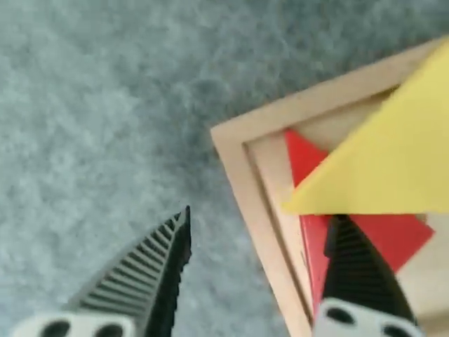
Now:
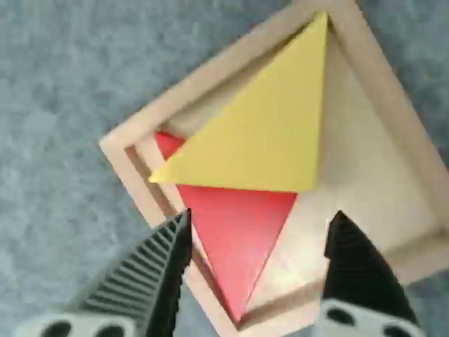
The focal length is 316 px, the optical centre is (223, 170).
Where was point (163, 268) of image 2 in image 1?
on the gripper
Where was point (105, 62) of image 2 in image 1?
[212, 47]
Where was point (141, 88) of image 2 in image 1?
[251, 85]
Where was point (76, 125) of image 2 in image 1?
[161, 116]
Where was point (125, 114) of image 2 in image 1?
[224, 113]
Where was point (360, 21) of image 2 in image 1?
out of view
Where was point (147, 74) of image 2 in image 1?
[262, 70]
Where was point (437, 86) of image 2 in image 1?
out of view
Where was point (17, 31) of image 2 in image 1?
out of view
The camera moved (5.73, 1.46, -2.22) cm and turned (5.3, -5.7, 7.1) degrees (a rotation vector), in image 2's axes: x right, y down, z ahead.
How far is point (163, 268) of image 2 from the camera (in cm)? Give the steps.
Match in image 1: it moves with the camera, so can't triangulate
Depth ≈ 9.3 cm
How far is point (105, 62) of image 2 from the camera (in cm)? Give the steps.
Match in image 1: (212, 47)
Lens distortion: small
Corrected for the turn = (212, 47) rotated by (-5.3, 5.7, -7.1) degrees = (230, 80)
Shift in x = 230 - 105 = 125 px
Pixels from centre = 230 - 223 = 7 px
Depth = (focal length × move right - pixels from centre × move ahead) / shift = (316 × 5.73 - 7 × (-2.22)) / 125 = (1810.68 - (-15.54)) / 125 = 1826.22 / 125 = 14.6 cm
